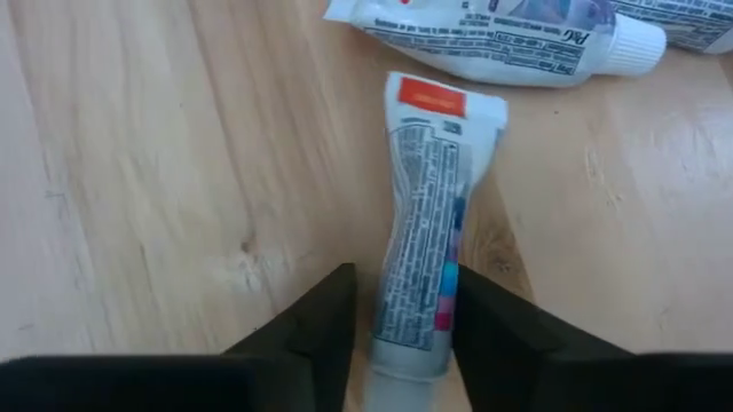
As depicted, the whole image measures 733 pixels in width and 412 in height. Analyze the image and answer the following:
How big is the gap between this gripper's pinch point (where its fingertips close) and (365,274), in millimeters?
12

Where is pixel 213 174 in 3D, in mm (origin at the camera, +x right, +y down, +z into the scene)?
(-49, -11, 116)

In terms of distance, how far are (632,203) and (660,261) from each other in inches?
0.81

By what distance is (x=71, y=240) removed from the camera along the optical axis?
11.2cm

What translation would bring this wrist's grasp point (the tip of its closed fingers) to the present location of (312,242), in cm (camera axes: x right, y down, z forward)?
(-2.8, -0.9, 0.5)

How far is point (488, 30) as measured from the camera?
10.7 cm

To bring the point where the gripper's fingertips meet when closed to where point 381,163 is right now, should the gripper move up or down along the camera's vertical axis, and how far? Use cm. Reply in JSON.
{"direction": "up", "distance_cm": 3.4}

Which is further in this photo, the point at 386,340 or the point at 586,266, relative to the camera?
the point at 586,266

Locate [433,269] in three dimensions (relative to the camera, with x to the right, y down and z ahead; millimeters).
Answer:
(15, 14, 87)

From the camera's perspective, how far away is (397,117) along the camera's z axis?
0.096 meters

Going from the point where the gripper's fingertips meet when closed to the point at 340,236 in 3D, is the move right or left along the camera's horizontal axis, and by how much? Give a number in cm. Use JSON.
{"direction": "left", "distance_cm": 1.9}

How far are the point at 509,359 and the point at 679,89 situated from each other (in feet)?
0.397

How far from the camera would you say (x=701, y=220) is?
120 mm

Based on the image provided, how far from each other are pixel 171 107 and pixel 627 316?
160mm

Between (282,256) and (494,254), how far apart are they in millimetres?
66

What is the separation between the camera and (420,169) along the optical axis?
92mm

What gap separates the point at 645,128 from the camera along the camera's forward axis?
0.405 feet

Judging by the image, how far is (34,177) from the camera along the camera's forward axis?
0.114 metres

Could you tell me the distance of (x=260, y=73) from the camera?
0.396 feet

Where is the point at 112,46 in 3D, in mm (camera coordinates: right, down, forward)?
(-84, -54, 120)

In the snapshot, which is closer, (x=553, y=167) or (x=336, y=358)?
(x=336, y=358)

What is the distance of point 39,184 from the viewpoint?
0.374 ft

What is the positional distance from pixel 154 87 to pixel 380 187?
0.080m

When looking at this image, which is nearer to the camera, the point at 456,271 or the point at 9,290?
the point at 456,271

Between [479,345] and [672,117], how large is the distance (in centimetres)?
10.9
